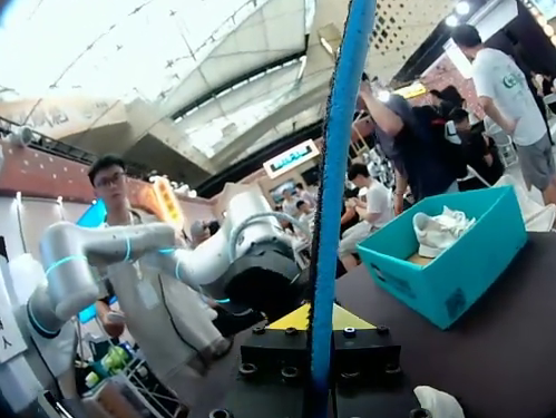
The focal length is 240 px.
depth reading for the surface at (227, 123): 6.59 meters
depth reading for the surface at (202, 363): 0.73 meters
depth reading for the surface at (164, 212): 4.78 meters
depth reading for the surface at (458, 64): 3.84 meters
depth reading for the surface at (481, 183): 1.32 meters
